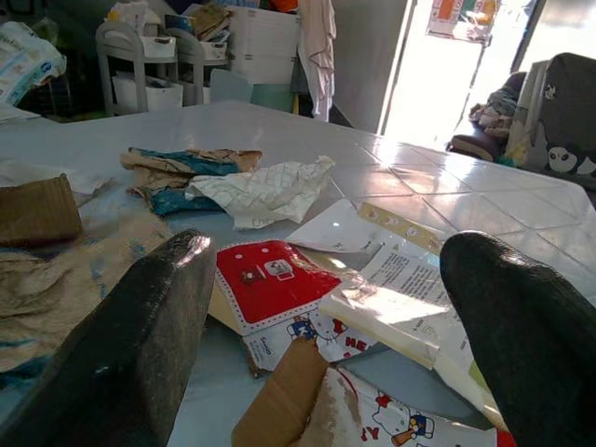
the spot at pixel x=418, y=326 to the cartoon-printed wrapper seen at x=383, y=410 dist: 53 millimetres.
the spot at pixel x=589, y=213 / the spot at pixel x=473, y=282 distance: 597 millimetres.
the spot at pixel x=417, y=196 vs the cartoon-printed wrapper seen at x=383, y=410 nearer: The cartoon-printed wrapper seen at x=383, y=410.
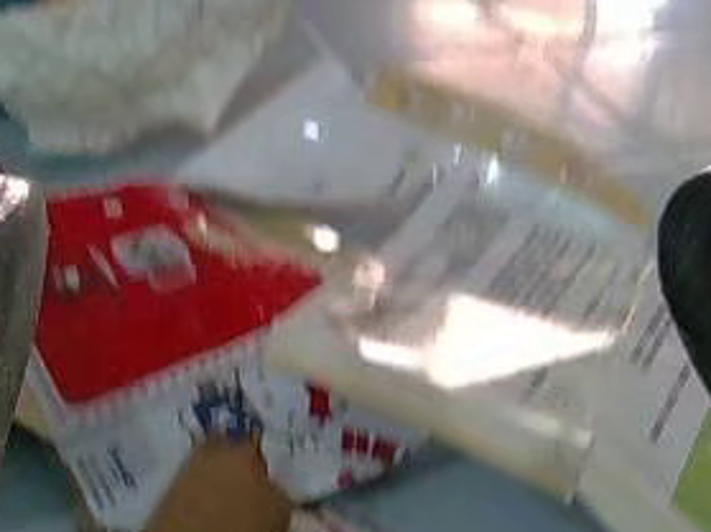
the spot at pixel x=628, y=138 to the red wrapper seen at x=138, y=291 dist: 251 millimetres.
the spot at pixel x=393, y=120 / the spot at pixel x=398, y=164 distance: 25 millimetres.
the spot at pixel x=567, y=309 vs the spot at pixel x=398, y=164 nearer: The spot at pixel x=567, y=309.
